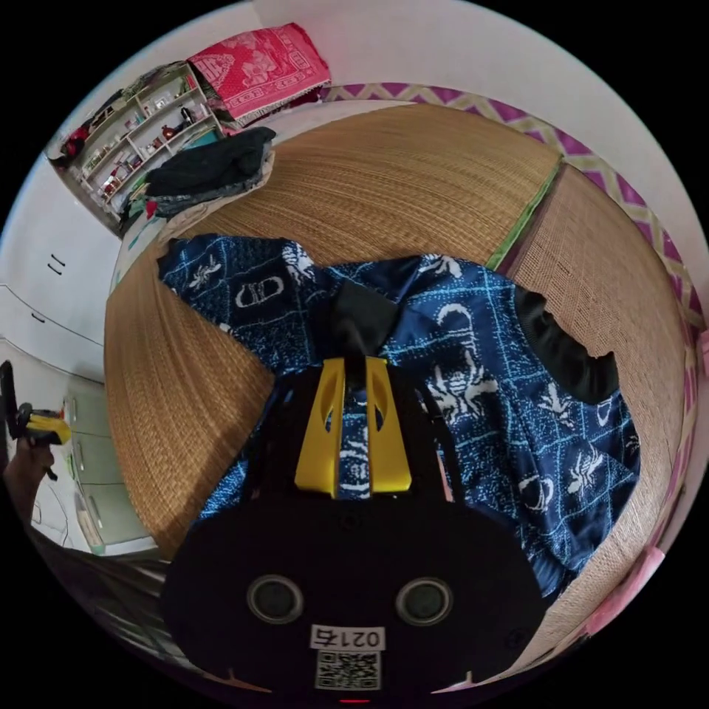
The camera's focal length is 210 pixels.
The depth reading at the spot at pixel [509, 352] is 20.5 cm.
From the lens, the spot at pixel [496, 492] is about 16.1 cm away.
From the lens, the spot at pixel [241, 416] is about 22.7 cm away.
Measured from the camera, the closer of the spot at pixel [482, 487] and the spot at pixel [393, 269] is the spot at pixel [482, 487].
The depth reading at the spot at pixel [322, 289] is 24.5 cm.
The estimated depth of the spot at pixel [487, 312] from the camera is 22.0 cm.
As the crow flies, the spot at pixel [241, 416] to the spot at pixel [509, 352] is 33.0 cm.
